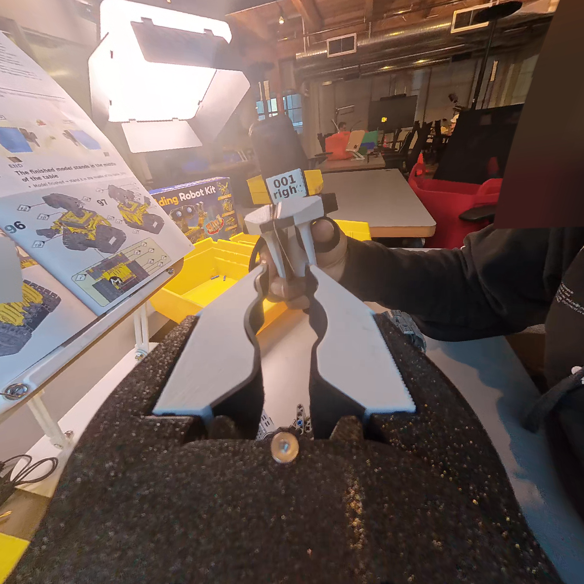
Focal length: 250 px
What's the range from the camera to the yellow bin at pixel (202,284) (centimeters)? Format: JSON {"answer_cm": 63.4}
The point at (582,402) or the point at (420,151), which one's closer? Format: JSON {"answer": "point at (582,402)"}
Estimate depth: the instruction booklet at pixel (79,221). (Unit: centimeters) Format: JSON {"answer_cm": 25.8}
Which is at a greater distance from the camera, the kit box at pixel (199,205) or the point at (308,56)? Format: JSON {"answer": "point at (308,56)"}
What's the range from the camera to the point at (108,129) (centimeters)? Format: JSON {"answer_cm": 54.1}
